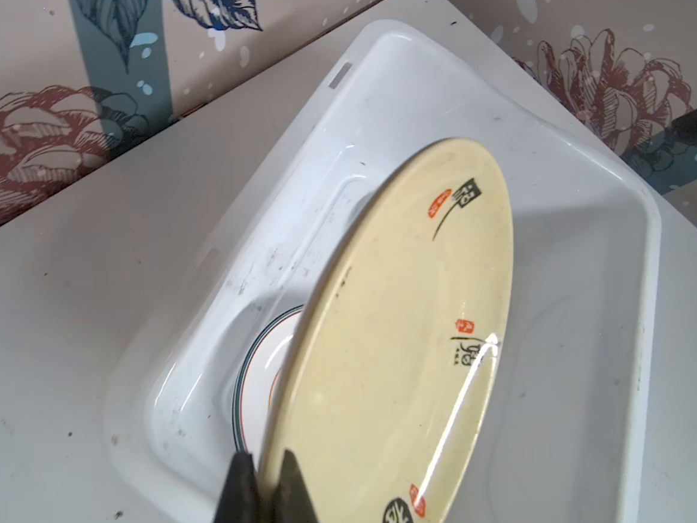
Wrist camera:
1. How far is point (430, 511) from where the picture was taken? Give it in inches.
It's 7.3 in away.
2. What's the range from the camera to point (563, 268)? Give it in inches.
I'd estimate 18.7 in.
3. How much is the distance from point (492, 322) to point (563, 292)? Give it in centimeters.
About 29.6 cm.
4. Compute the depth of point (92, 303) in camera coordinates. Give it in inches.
About 13.1 in from the camera.
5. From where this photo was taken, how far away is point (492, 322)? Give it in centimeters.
Around 20.0 cm.
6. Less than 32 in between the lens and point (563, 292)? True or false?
true
